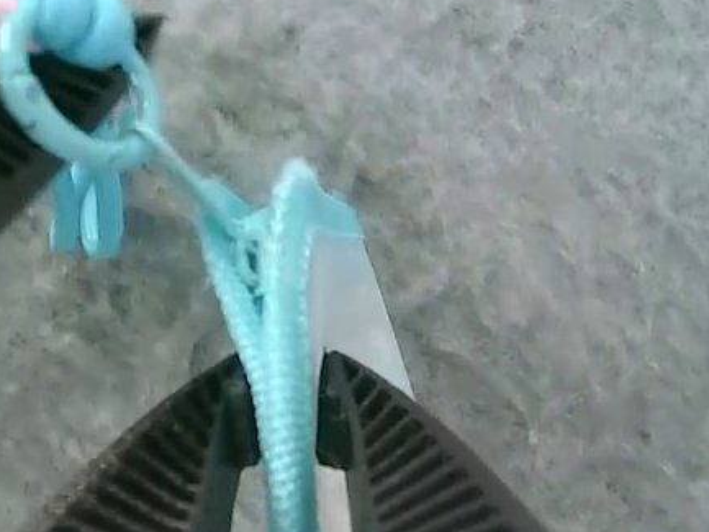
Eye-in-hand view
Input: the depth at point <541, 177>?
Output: 237mm
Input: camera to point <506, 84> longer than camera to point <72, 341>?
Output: yes
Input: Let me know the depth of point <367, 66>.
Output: 232mm
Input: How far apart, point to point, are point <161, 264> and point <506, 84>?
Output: 123mm
